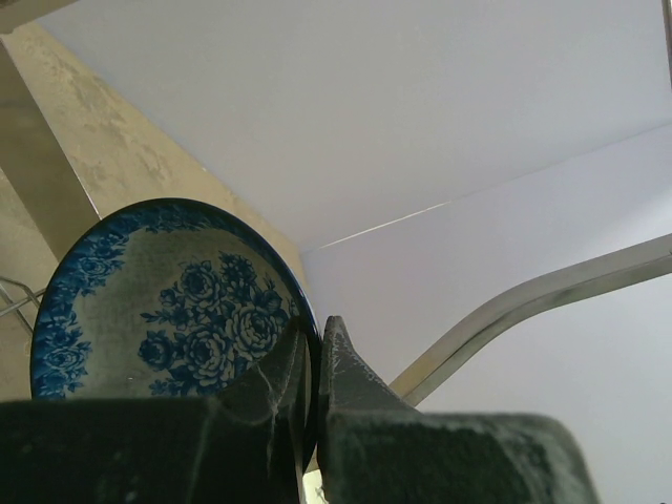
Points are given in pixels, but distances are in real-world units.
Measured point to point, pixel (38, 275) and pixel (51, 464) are 25.4 cm apart.
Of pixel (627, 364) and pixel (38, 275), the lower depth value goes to pixel (38, 275).
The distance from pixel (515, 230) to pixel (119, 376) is 86.2 cm.
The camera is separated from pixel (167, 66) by 38.5 cm.
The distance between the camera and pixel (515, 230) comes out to 88.6 cm.
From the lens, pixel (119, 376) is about 17.4 cm away.
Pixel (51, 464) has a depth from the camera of 3.0 cm.
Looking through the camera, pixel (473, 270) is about 88.5 cm away.
